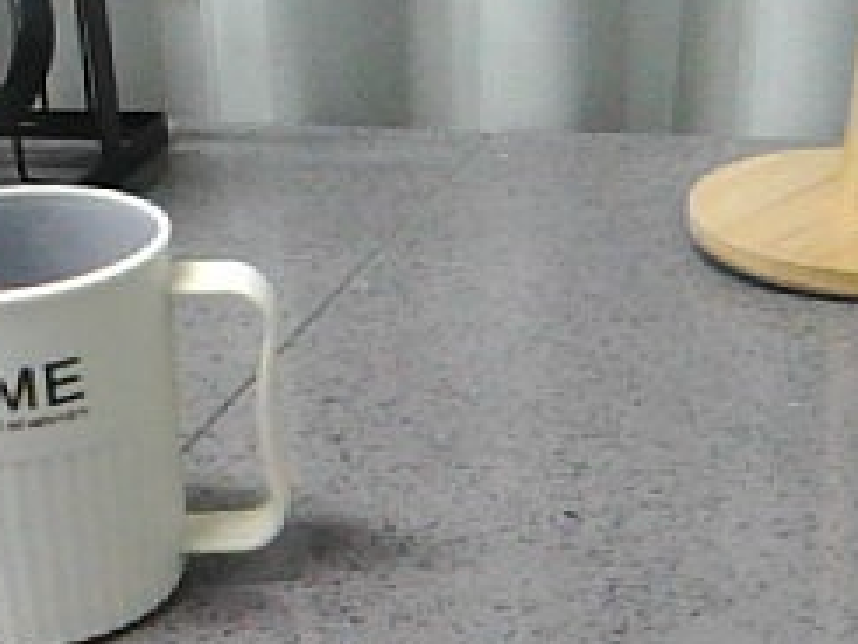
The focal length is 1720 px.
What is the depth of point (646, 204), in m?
0.686
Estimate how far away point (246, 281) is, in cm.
41.4
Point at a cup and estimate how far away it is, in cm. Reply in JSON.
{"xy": [5, 313], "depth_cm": 38.3}
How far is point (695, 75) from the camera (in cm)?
77.4
